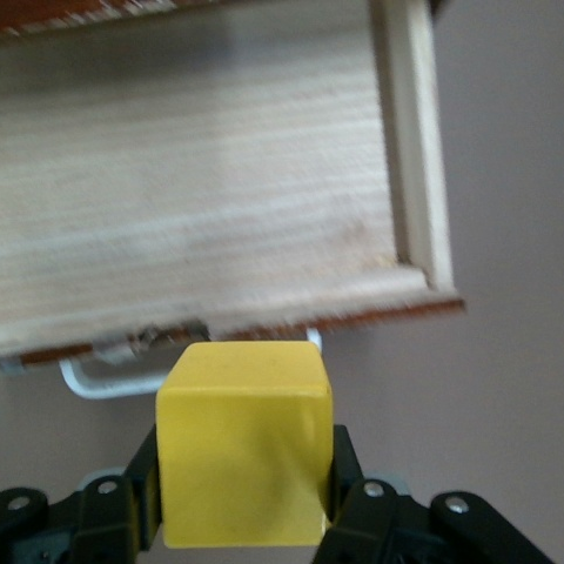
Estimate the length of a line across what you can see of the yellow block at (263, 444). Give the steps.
Real span ≈ 5.0 cm
Edges: (158, 444), (331, 444)
Apparent span = 331 - 158 = 173 px
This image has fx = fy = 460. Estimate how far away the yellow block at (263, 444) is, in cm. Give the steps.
Depth = focal length · real span / apparent span = 460 · 5.0 / 173 = 13.3 cm
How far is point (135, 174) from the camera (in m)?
0.299
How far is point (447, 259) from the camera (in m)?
0.263
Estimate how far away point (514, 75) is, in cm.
40.9
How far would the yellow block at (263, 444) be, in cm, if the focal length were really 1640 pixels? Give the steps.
Depth = focal length · real span / apparent span = 1640 · 5.0 / 173 = 47.4 cm
